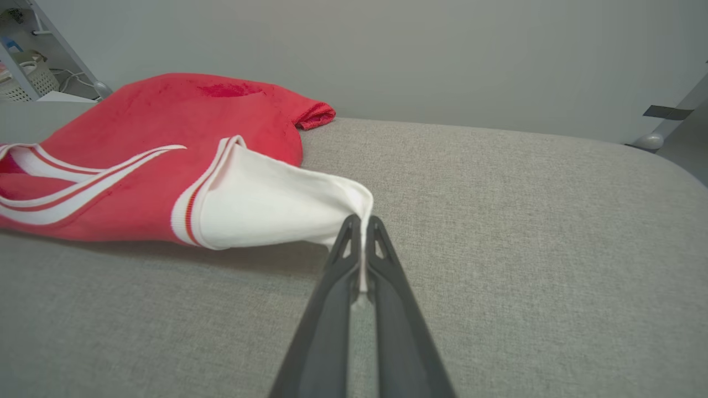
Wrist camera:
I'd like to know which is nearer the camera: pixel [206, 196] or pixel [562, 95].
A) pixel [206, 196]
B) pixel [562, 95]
A) pixel [206, 196]
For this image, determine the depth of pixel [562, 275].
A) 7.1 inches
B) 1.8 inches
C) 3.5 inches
A) 7.1 inches
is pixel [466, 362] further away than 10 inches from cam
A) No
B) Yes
A) No
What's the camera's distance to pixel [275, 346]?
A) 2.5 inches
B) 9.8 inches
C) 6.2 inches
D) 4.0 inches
C) 6.2 inches
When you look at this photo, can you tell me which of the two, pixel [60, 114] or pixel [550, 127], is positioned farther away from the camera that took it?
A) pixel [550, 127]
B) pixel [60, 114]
A) pixel [550, 127]
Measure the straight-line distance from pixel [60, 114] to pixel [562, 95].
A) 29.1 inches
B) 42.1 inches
A) 29.1 inches
